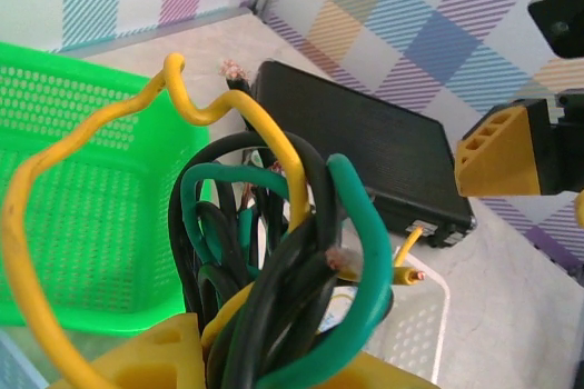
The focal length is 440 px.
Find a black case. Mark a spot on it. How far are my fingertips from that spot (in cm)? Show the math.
Where the fingertips would meet: at (237, 346), depth ≈ 9.3 cm
Black case: at (397, 147), depth ≈ 58.0 cm
Forward = object depth − fingertip depth = 58.0 − 9.3 = 48.7 cm
Right of the fingertips ≈ 21.7 cm
Down from the fingertips ≈ -8.1 cm
Total distance = √(forward² + right² + down²) = √(48.7² + 21.7² + (-8.1)²) = 53.9 cm
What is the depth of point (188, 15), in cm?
75.8
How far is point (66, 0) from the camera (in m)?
0.554
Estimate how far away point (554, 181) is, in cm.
27.3
